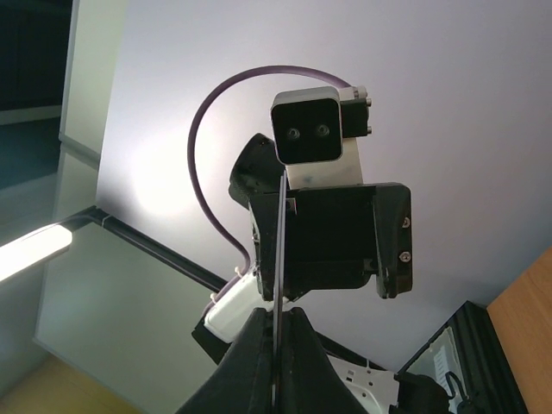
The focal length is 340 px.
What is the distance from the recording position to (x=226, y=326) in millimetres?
448

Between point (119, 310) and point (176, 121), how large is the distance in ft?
2.344

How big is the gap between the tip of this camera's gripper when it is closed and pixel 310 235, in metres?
0.133

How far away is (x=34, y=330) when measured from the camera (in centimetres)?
138.5

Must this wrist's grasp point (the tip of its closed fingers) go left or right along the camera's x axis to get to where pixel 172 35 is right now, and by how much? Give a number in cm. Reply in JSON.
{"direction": "left", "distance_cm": 21.1}

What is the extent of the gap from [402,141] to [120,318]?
104.2 cm

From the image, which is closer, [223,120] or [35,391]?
[223,120]

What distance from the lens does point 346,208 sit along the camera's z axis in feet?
0.711

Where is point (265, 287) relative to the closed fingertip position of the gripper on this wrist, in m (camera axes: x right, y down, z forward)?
(-0.006, 0.006, 0.064)

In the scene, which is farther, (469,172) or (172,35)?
(172,35)

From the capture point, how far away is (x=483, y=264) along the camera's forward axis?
667 millimetres

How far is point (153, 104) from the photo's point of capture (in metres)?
0.752

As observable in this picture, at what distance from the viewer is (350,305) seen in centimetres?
80.7

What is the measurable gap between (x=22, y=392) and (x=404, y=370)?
6.696 feet

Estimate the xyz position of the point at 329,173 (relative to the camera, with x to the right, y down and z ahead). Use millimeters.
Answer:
(36, -21, 229)

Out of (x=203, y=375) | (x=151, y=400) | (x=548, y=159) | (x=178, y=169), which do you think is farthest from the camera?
(x=151, y=400)

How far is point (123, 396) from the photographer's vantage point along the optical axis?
1.319 m

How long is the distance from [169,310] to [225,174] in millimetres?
523

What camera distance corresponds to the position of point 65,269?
1.136 m

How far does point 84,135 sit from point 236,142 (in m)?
0.606

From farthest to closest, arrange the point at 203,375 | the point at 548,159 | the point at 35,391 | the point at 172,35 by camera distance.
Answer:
the point at 35,391 → the point at 203,375 → the point at 172,35 → the point at 548,159

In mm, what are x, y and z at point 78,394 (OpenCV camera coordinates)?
(-1086, 1039, 1833)

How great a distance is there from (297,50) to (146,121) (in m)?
0.385

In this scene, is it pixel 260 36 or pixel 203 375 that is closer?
pixel 260 36

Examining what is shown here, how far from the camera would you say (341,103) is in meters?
0.204

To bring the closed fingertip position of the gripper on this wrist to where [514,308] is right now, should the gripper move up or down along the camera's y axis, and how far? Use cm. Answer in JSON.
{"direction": "down", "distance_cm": 13.9}

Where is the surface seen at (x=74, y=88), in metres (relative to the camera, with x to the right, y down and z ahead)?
(-0.591, -0.344, 0.981)
